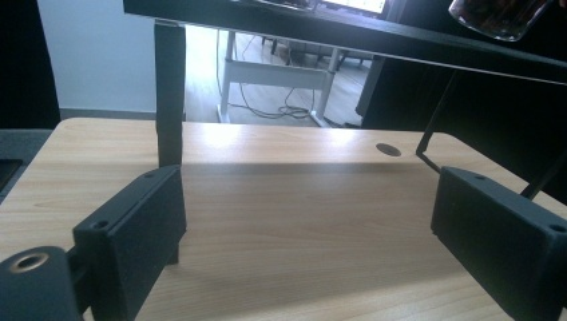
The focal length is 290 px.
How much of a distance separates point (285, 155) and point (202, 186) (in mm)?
133

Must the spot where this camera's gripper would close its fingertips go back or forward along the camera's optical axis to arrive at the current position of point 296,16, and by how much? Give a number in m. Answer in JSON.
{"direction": "forward", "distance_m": 0.033}

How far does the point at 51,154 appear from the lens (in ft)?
1.02

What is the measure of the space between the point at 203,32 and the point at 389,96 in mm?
2673

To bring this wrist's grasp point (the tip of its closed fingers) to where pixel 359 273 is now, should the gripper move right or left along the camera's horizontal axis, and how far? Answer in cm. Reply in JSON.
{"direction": "right", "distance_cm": 5.6}

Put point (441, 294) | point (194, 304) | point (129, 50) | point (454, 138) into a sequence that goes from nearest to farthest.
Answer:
point (194, 304)
point (441, 294)
point (454, 138)
point (129, 50)

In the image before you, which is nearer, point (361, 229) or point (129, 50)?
point (361, 229)

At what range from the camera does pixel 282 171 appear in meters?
0.37

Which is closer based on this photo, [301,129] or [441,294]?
[441,294]

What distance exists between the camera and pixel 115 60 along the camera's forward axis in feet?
4.45

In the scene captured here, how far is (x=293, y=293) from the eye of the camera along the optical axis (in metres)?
0.22

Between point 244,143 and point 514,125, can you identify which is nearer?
point 244,143

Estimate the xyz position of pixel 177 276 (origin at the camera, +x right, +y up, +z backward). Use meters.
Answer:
(-0.080, -0.087, -0.217)

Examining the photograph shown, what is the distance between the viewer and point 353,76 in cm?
355.5

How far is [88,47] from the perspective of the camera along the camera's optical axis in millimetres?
1295

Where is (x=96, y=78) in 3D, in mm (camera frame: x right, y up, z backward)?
(-884, 390, -1368)

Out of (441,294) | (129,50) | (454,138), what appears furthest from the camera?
(129,50)

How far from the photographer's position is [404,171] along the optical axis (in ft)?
1.41

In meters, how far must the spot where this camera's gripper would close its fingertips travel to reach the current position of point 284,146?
0.32

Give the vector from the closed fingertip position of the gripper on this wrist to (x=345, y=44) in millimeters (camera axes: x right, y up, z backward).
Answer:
(25, 72, -49)

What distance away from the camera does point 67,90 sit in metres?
1.36

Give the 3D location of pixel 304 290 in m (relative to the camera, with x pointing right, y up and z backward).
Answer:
(0.016, -0.102, -0.226)

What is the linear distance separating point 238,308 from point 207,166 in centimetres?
18.6

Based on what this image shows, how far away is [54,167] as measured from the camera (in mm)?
295

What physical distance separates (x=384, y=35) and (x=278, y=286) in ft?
0.62

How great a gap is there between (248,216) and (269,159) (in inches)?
4.59

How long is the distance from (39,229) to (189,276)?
12.7cm
